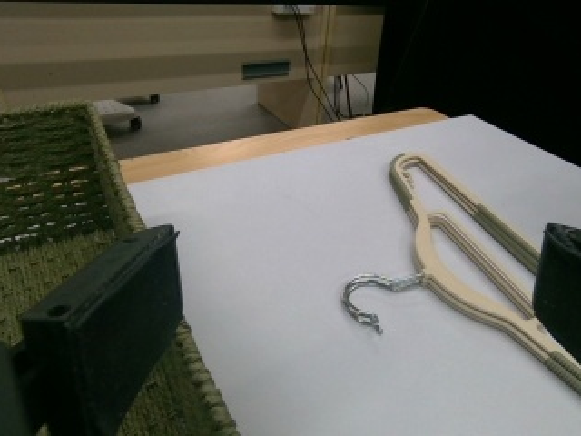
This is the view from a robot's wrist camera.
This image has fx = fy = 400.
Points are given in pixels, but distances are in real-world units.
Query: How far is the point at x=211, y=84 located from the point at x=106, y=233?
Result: About 127.3 cm.
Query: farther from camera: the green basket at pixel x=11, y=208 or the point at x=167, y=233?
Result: Looks like the green basket at pixel x=11, y=208.
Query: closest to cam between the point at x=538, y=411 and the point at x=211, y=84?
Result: The point at x=538, y=411 is in front.
